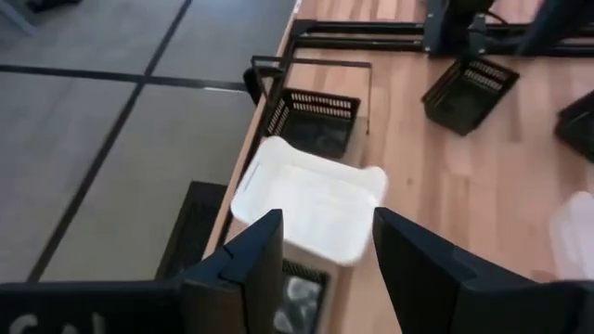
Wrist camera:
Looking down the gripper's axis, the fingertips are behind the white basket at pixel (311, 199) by 338 millimeters.
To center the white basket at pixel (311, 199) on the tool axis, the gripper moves 7 millimeters right and 153 millimeters down.
